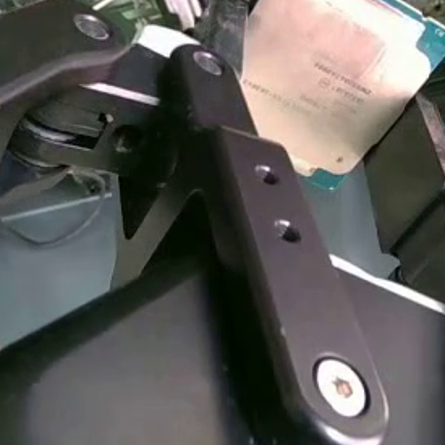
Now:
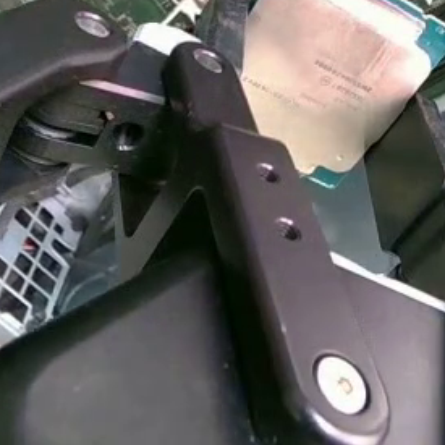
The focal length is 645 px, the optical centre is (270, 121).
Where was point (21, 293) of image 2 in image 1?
out of view
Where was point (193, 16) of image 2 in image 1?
out of view
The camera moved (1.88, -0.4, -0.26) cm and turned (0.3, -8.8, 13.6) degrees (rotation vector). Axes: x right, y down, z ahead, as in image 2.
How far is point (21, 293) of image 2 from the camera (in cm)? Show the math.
Match in image 1: out of view, so can't triangulate
Depth by eye ≈ 35.3 cm
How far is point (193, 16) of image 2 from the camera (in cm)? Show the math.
Match in image 1: out of view, so can't triangulate
Depth by eye ≈ 30.8 cm
